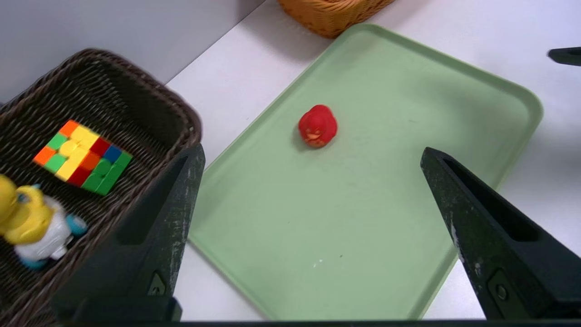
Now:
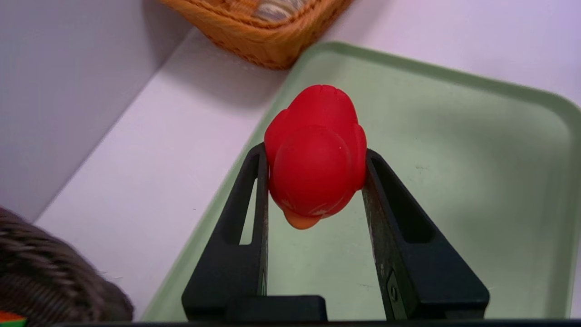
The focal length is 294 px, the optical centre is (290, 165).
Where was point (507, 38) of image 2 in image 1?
[508, 45]
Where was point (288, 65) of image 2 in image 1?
[335, 35]
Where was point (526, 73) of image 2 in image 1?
[513, 72]
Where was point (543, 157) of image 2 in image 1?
[503, 129]
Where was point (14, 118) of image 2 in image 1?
[149, 31]
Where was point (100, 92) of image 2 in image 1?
[198, 29]
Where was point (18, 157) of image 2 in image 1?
[143, 58]
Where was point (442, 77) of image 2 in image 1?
[448, 63]
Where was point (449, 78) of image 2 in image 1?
[452, 65]
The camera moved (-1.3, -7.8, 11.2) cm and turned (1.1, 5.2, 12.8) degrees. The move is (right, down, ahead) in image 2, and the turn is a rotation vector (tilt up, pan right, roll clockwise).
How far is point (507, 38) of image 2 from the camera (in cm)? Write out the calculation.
Match in image 1: (508, 45)
Lens distortion: small
With the camera's turn undone = (508, 45) rotated by (-1.1, -5.2, -12.8) degrees = (439, 18)
Disparity in x = 439 − 507 = -68 px
Pixels from centre = 439 − 290 = 149 px
Depth = (focal length × move right − pixels from centre × move ahead) / disparity = (294 × (-1.3) − 149 × 11.2) / (-68) = (-382.2 − 1668.8) / (-68) = -2051 / (-68) = 30.2 cm
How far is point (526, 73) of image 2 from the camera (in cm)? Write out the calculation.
Match in image 1: (513, 72)
Lens distortion: small
With the camera's turn undone = (513, 72) rotated by (-1.1, -5.2, -12.8) degrees = (449, 42)
Disparity in x = 449 − 526 = -77 px
Pixels from centre = 449 − 290 = 159 px
Depth = (focal length × move right − pixels from centre × move ahead) / disparity = (294 × (-1.3) − 159 × 11.2) / (-77) = (-382.2 − 1780.8) / (-77) = -2163 / (-77) = 28.1 cm
